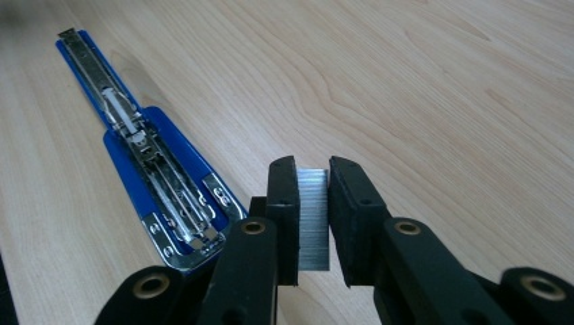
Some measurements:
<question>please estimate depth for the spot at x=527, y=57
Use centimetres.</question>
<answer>Estimated at 25.4 cm.</answer>
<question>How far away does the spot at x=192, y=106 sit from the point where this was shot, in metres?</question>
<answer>0.242 m from the camera.</answer>
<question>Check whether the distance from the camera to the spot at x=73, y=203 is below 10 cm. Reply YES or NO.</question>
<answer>NO</answer>
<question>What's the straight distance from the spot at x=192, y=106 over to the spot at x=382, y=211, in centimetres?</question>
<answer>I get 20.4 cm.</answer>
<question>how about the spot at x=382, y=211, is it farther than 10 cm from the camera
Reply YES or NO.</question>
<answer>NO</answer>
